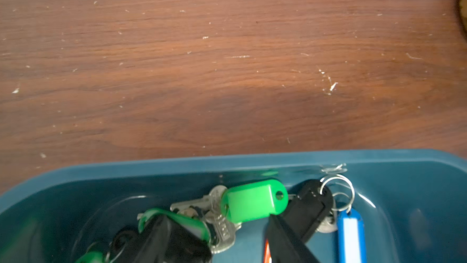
[request] If this picture were rotated 180 degrees, would the blue tag at pixel column 349, row 221 end up to the right or left of the green-tagged key at pixel column 254, row 200? Return JSON.
[reply] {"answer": "left"}
[request] For someone standing across from the camera and looking straight back at it, is the blue tag at pixel column 349, row 221 to the left or right of the green-tagged key at pixel column 254, row 200? Return JSON.
[reply] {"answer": "left"}
